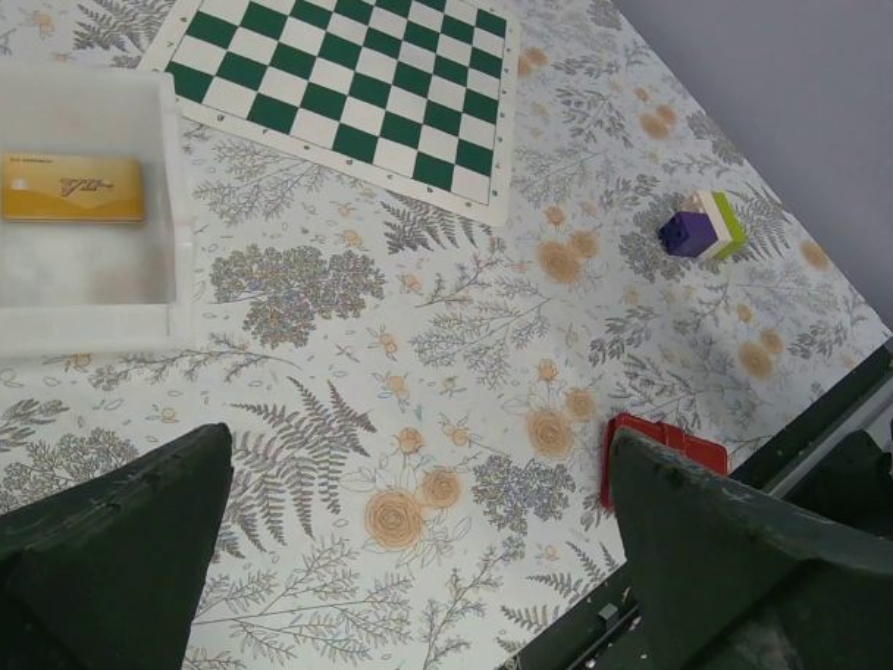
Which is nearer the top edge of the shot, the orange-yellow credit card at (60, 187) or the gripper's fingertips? the orange-yellow credit card at (60, 187)
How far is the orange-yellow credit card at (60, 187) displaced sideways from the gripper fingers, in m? left 0.246 metres
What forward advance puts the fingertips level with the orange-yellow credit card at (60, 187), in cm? 28.2 centimetres
